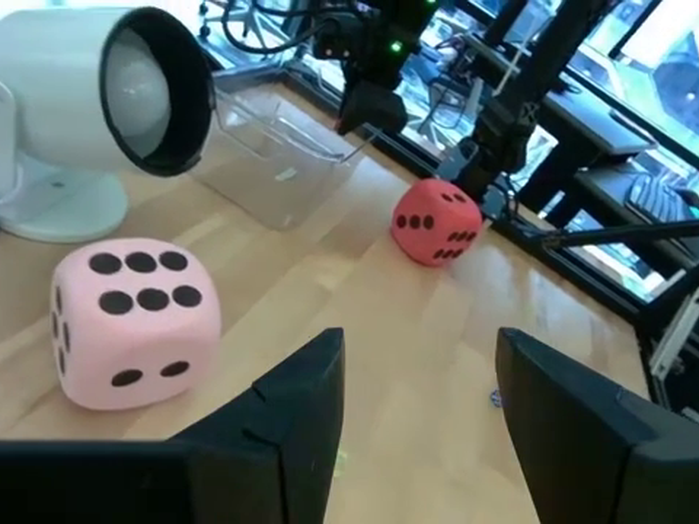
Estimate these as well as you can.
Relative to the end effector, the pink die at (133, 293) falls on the left.
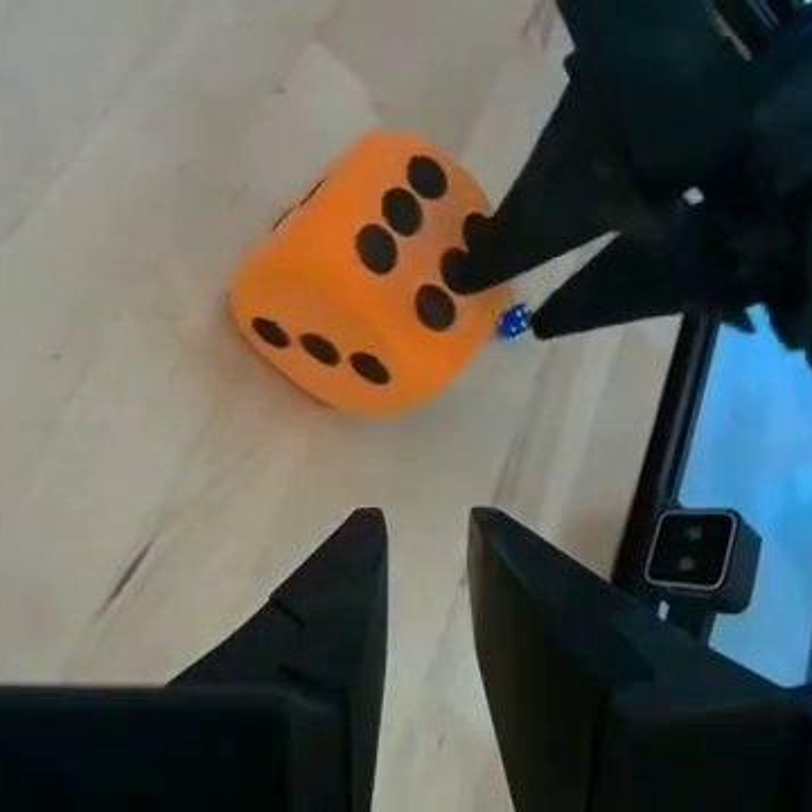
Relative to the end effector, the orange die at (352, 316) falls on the left.
